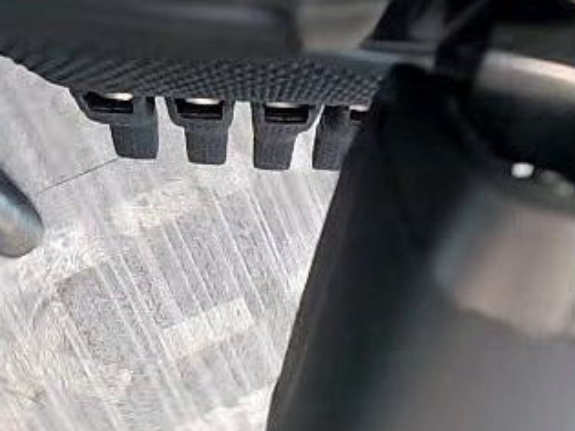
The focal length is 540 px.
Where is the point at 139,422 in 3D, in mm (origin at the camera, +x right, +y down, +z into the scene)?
(-171, 240, 612)

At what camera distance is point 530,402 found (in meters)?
0.046

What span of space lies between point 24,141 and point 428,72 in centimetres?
55.3

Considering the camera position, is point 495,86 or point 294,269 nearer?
point 495,86

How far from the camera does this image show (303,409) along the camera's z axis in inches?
2.37

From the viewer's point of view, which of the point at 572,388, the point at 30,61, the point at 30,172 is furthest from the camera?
the point at 30,172

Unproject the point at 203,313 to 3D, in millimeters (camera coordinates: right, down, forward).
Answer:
(-96, 112, 616)

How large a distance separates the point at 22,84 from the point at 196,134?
0.469m

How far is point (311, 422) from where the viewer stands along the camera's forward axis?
0.192 feet

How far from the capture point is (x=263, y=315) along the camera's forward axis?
2.094 feet

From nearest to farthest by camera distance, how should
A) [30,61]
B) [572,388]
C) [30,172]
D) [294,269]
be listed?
1. [572,388]
2. [30,61]
3. [30,172]
4. [294,269]

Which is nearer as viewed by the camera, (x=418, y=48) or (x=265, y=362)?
(x=418, y=48)

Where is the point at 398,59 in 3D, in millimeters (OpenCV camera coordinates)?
(11, -16, 56)

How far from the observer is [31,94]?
0.525 m

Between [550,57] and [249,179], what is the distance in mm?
564

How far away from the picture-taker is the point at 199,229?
1.966ft

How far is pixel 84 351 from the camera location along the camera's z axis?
1.908 feet

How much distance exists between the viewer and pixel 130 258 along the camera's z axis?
0.581 metres

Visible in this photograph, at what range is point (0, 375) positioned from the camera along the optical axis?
21.97 inches

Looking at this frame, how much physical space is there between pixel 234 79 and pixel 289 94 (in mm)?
11

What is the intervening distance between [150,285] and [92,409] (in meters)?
0.157
